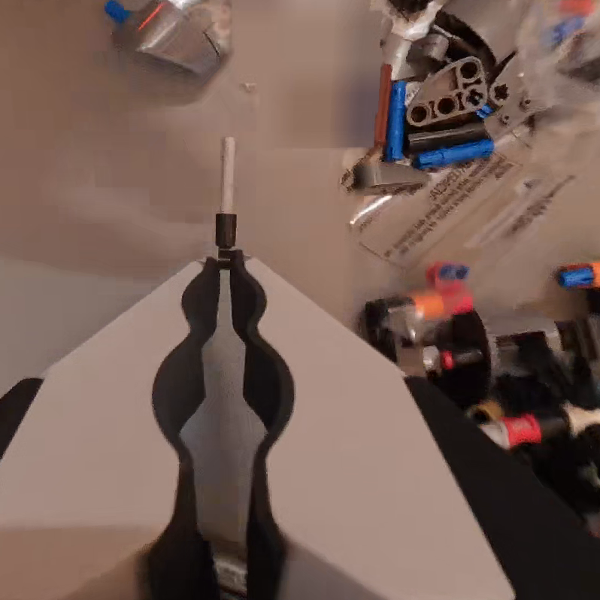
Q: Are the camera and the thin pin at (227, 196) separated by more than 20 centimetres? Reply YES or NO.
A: NO
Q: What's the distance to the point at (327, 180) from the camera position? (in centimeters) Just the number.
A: 19.7
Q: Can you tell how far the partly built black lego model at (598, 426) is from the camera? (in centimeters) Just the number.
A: 15.5
